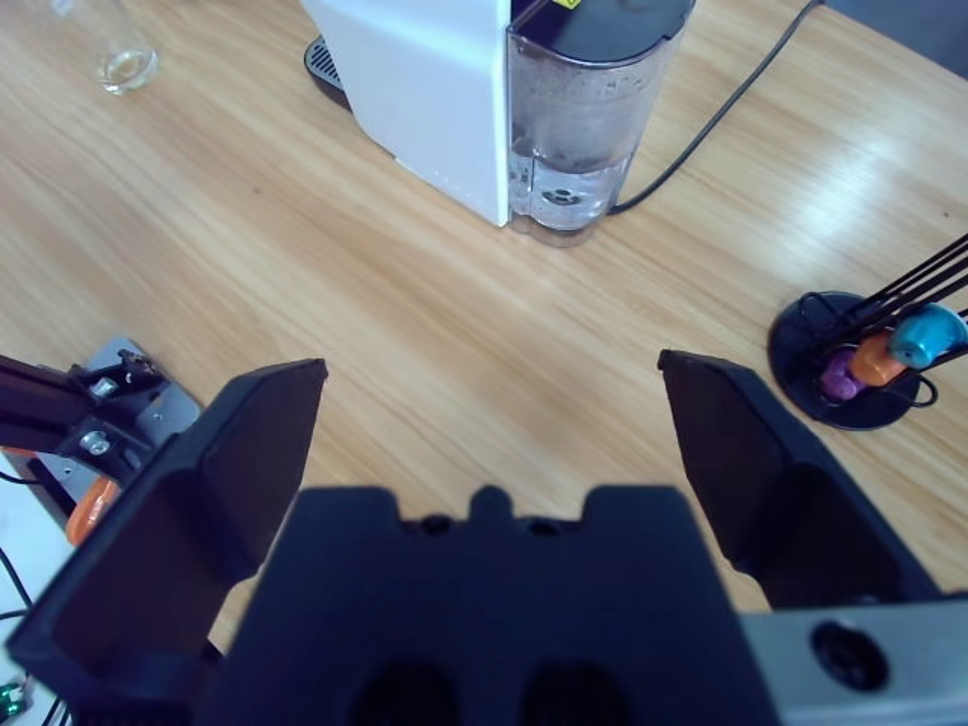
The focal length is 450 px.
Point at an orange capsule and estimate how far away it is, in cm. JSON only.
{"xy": [874, 366], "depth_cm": 27.2}
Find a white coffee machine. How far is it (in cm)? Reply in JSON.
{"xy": [511, 105], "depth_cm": 27.3}
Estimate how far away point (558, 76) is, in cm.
23.4
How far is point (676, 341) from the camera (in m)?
0.36
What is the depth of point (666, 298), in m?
0.37
